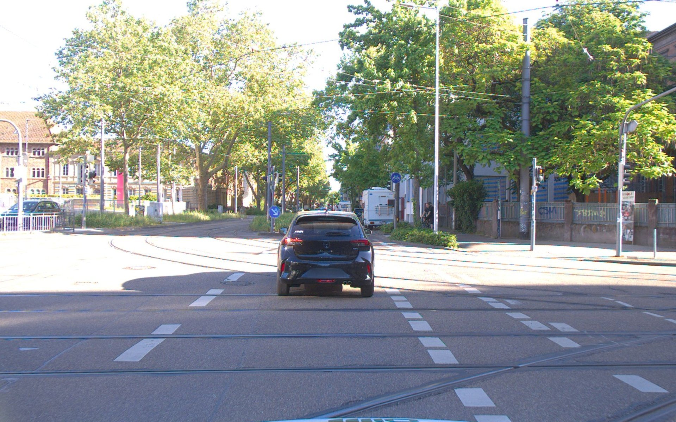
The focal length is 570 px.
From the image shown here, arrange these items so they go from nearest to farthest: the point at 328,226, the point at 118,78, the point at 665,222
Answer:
1. the point at 328,226
2. the point at 665,222
3. the point at 118,78

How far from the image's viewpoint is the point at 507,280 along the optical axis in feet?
39.8

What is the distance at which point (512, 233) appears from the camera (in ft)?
93.6

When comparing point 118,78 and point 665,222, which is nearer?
point 665,222

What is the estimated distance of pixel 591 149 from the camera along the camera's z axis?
2592 cm

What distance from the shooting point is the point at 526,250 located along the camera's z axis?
2170 cm

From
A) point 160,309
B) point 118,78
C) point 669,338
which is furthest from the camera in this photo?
point 118,78

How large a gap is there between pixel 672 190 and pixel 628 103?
86.9ft

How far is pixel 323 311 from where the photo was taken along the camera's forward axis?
8482 millimetres

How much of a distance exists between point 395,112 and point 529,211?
25.7ft

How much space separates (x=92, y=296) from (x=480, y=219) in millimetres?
25401

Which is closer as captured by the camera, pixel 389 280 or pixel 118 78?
pixel 389 280

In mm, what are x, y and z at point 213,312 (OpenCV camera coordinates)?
(-1927, 1481, 8399)

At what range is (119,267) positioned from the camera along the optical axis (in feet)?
47.2

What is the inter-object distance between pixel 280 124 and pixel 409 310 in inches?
2008

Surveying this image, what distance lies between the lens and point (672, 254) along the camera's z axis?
63.6 ft

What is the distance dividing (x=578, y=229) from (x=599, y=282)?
15005 millimetres

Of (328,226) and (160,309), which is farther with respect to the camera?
(328,226)

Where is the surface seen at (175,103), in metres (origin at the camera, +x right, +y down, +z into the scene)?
(-11.12, -6.60, 37.72)

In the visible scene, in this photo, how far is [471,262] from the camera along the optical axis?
628 inches

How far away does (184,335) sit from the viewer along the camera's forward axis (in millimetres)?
6937

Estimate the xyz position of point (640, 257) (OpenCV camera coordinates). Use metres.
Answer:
(9.94, 1.58, 18.99)

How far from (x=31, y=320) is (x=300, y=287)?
3872 millimetres
